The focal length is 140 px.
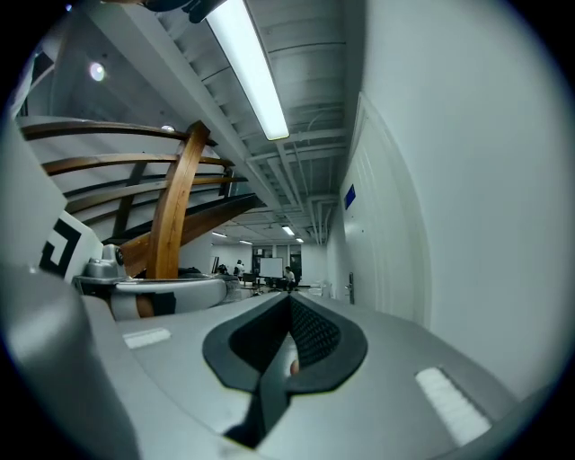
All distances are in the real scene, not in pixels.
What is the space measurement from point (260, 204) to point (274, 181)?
1.532 ft

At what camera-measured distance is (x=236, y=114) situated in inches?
39.10

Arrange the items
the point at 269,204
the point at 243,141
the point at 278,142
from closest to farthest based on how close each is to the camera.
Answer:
the point at 278,142 < the point at 243,141 < the point at 269,204

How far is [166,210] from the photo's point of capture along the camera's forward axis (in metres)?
0.609

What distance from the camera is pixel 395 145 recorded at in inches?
15.05

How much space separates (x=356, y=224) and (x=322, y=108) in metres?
1.028

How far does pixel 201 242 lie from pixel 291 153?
7.598ft

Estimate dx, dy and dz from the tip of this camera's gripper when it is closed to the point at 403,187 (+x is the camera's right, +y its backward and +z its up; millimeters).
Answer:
(412, -280, 198)

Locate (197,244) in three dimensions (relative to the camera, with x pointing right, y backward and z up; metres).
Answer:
(-1.742, -2.248, -0.315)

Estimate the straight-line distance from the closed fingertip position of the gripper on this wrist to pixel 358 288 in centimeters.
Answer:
104.1

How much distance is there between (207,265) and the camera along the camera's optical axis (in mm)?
2460

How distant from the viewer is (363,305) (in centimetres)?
79.1

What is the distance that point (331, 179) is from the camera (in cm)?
174.3

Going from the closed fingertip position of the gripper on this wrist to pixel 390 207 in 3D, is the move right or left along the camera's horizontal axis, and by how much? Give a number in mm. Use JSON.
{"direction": "right", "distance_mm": 432}

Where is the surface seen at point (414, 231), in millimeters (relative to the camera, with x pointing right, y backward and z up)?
(407, -350, -11)

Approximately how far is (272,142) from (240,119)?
1.408 feet

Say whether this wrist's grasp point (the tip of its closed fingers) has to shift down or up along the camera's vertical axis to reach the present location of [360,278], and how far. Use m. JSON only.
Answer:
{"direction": "down", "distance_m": 0.314}

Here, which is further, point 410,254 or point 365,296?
point 365,296

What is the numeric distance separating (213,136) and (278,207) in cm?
175.8

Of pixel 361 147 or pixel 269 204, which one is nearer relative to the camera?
pixel 361 147

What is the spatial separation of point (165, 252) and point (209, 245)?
2248 millimetres

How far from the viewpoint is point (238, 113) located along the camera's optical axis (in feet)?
3.229

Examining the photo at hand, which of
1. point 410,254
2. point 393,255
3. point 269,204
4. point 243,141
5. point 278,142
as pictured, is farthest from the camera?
point 269,204

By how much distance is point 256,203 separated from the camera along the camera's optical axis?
2129 mm

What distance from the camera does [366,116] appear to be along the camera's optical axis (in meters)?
0.543

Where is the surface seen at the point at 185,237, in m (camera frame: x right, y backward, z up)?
(-0.783, -0.869, -0.072)

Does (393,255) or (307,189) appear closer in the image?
(393,255)
